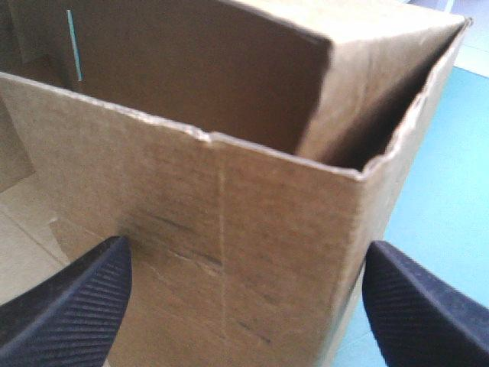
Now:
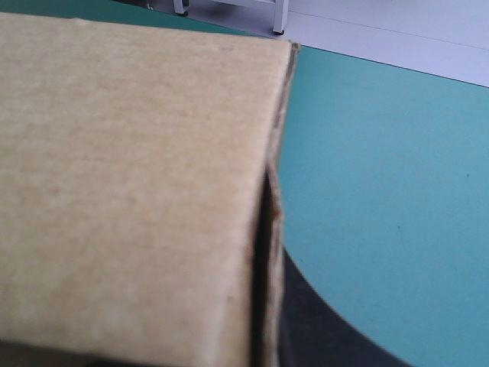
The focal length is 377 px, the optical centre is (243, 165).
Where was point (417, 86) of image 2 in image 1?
out of view
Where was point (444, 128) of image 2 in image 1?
out of view
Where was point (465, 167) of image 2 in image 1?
out of view
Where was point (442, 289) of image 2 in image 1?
out of view
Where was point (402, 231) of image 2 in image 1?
out of view
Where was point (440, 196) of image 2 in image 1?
out of view
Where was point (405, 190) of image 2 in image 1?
out of view
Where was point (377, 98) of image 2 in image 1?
out of view
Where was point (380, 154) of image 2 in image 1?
out of view
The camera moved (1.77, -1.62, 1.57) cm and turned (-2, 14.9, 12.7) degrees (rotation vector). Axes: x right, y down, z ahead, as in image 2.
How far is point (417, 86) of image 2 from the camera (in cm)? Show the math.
Same point in image 1: out of view, so can't triangulate
Depth by eye ≈ 41.3 cm
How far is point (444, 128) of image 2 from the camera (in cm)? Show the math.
Same point in image 1: out of view, so can't triangulate
Depth by eye ≈ 36.9 cm
